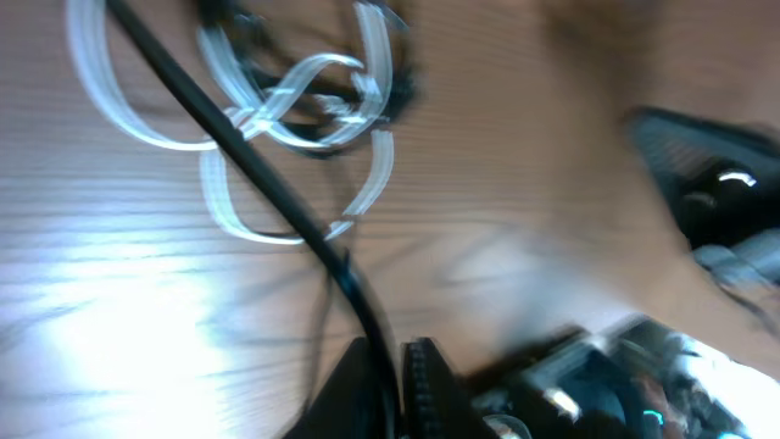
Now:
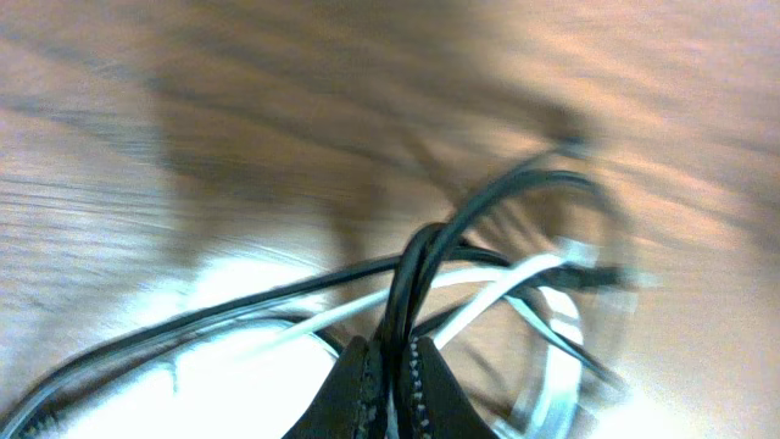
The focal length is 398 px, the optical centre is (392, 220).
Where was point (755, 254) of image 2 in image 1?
[557, 35]
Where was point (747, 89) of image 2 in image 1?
out of view
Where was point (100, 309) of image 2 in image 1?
out of view
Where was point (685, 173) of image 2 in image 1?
out of view
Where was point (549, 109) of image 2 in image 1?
out of view
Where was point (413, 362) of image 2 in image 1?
on the gripper
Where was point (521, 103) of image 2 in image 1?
out of view
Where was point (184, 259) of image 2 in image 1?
out of view
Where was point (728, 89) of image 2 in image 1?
out of view
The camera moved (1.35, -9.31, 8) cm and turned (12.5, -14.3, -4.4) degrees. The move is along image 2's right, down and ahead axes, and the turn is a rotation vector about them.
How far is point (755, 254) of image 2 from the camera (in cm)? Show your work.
In image 1: (557, 35)
Lens distortion: small
With the camera's turn undone = (557, 35) rotated by (-12.5, 14.3, 4.4) degrees = (683, 131)
Parallax in y = 131 - 254 = -123 px
Pixels from centre = 131 - 220 = -89 px
Depth = (focal length × move down - pixels from centre × move ahead) / parallax = (398 × (-9.31) - (-89) × 8) / (-123) = (-3705.38 - (-712)) / (-123) = -2993.38 / (-123) = 24.3 cm
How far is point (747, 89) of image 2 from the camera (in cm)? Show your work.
In image 1: out of view, so can't triangulate
Estimated depth ≈ 19.9 cm
